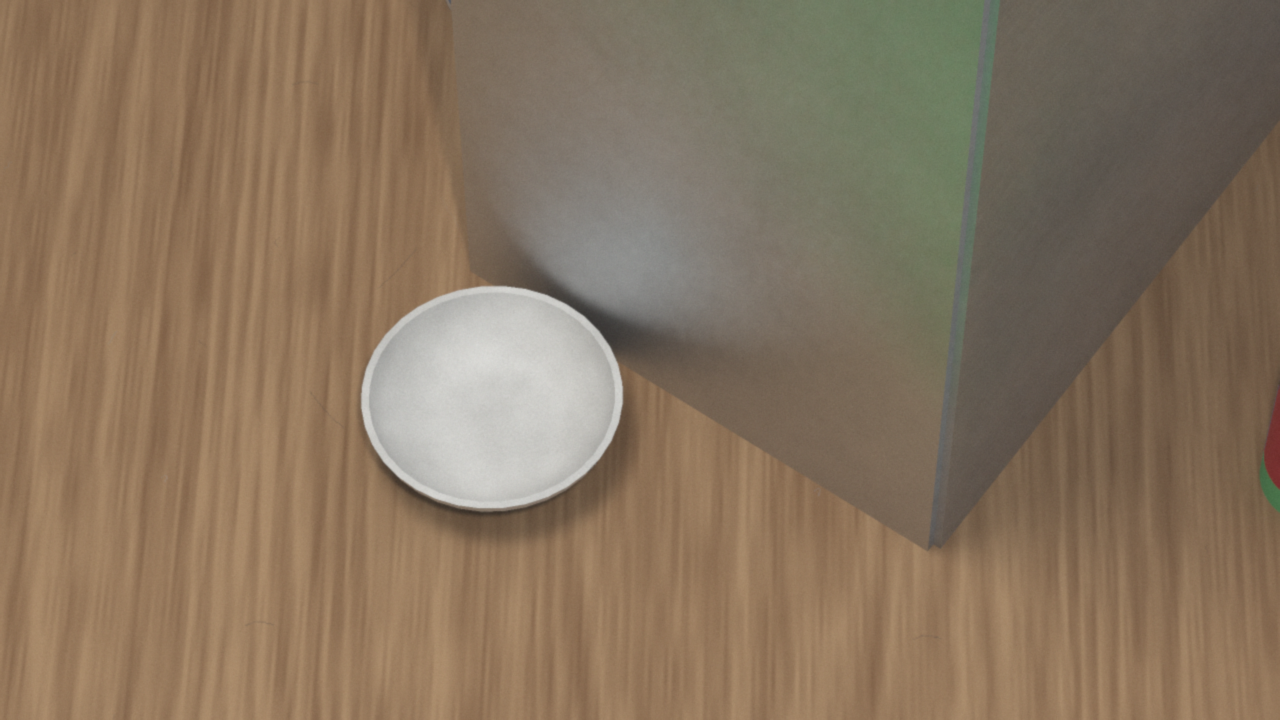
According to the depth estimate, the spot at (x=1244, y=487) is 1.69 m from the camera.
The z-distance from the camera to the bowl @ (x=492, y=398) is 1.71 m.
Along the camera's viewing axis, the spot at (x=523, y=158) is 1.65 m out.
